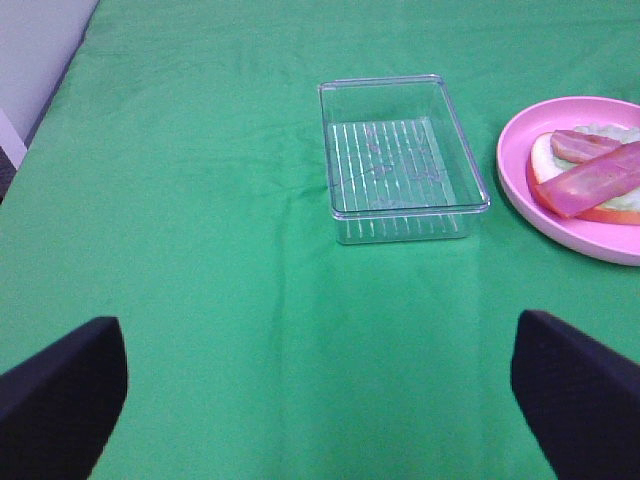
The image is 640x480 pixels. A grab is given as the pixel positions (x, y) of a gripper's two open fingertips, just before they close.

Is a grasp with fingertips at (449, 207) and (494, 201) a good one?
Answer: No

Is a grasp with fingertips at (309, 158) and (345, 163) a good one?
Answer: Yes

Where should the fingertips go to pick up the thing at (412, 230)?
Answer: [[435, 160], [477, 160]]

